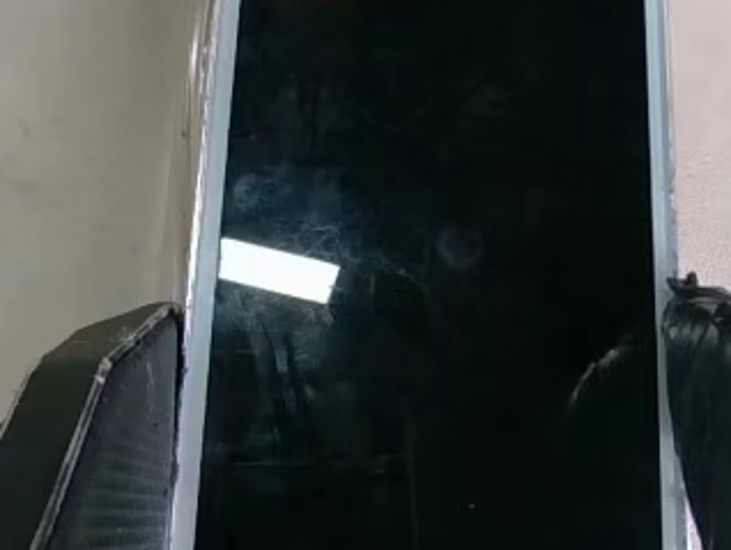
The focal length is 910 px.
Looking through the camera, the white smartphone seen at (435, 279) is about 104 mm away.
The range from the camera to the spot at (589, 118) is 110 mm.
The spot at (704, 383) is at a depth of 91 mm.
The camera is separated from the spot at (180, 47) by 121 mm.
